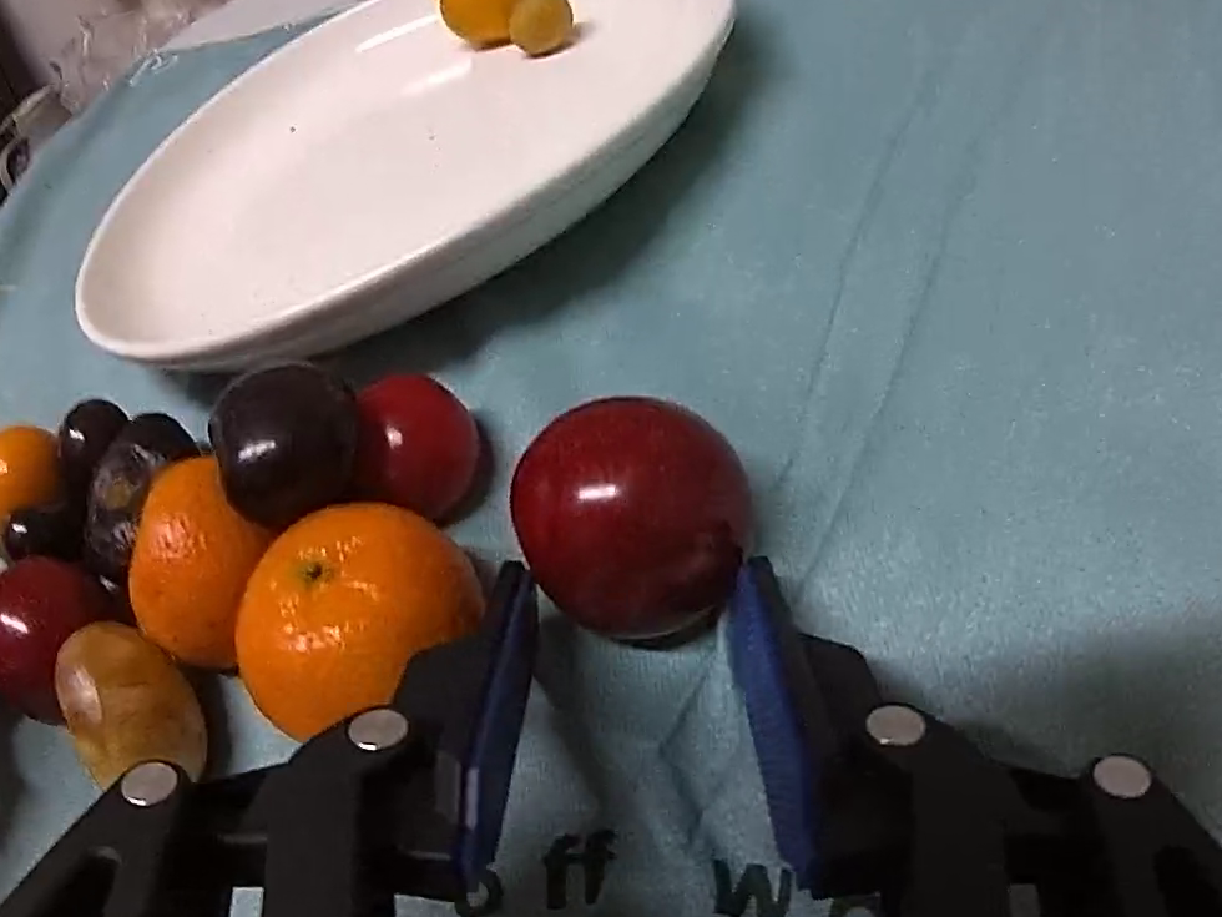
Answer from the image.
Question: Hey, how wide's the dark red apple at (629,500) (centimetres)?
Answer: It's about 3.6 centimetres across.

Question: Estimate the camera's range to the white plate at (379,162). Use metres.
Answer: It's about 0.262 metres away.

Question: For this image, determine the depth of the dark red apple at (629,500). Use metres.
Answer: Its depth is about 0.110 metres.

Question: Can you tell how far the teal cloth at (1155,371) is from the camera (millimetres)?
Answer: Maybe 114 millimetres.

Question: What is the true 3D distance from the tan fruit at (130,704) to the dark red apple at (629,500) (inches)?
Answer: Roughly 4.1 inches.

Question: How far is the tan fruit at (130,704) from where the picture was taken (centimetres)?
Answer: Maybe 11.3 centimetres.

